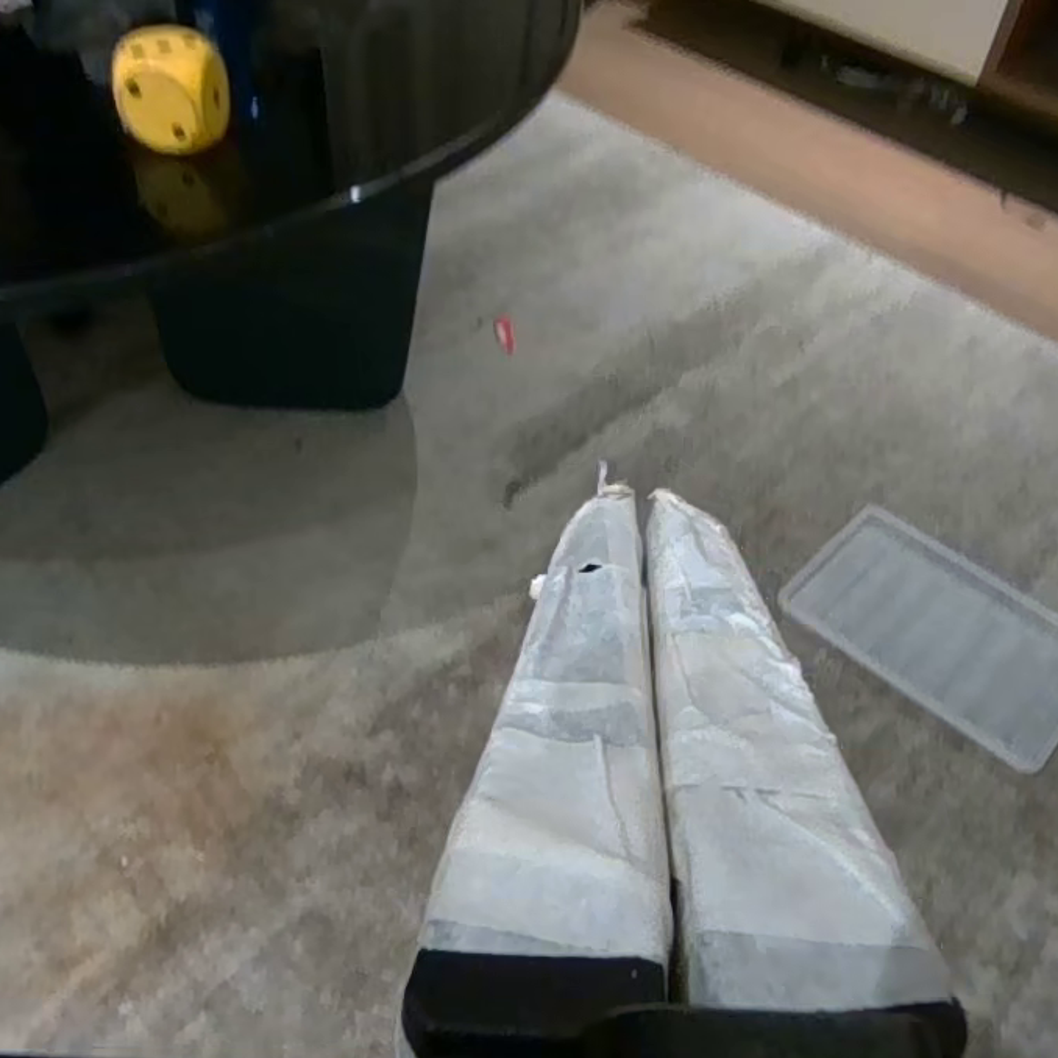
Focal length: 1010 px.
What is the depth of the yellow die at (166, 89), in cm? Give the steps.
Actual span ≈ 6.2 cm
Opposite edges: (113, 89), (228, 89)
Span in the image = 228 - 113 = 115 px
Depth = focal length * actual span / span in the image = 1010 * 6.2 / 115 = 54.5 cm
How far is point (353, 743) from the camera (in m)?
0.830
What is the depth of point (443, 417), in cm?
109.5
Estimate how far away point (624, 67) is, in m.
1.712
